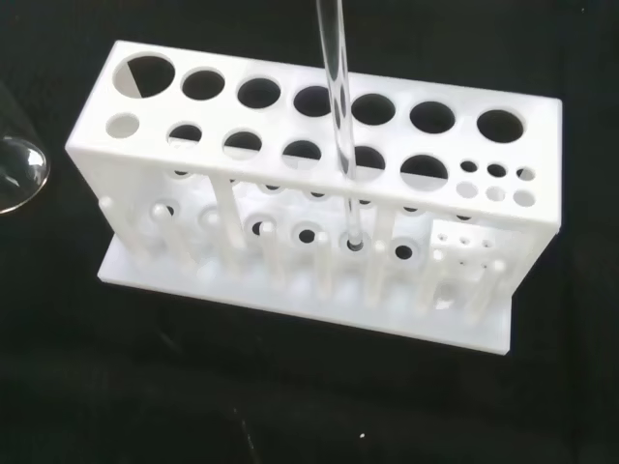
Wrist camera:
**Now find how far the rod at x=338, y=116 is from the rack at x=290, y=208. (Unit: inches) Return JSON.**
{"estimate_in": 5.1}

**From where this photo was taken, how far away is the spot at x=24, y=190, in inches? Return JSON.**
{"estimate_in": 14.4}

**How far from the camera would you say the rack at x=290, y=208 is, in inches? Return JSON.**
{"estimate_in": 14.0}

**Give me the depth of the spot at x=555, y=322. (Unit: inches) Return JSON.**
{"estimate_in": 12.7}

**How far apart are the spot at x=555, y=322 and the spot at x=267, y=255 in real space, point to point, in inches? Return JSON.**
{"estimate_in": 6.3}

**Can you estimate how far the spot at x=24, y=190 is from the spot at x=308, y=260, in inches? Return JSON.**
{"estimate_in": 7.1}

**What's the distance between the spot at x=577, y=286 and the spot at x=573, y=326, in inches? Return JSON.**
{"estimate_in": 1.0}

